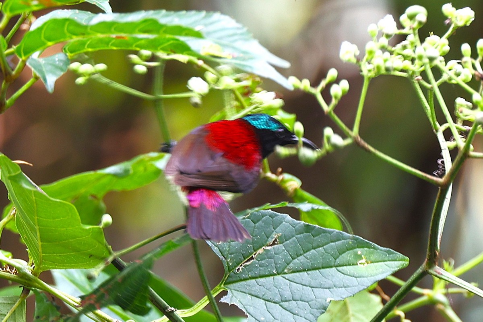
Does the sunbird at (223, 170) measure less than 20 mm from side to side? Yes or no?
no
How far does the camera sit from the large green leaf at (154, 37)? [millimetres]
301 mm
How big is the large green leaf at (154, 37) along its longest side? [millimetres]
103 mm
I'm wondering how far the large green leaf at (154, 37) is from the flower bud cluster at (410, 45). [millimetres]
117 mm
